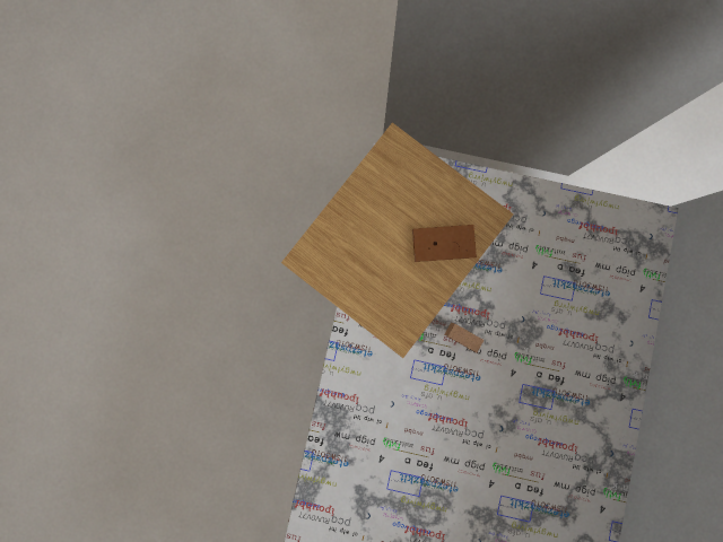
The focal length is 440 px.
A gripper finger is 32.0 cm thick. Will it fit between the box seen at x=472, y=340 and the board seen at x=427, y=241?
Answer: no
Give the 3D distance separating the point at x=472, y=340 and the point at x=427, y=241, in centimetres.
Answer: 25.3
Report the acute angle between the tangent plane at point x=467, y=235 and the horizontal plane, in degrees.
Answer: 1
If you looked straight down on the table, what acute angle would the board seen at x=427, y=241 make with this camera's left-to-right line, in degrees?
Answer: 4
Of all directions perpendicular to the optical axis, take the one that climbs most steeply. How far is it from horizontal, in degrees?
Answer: 4
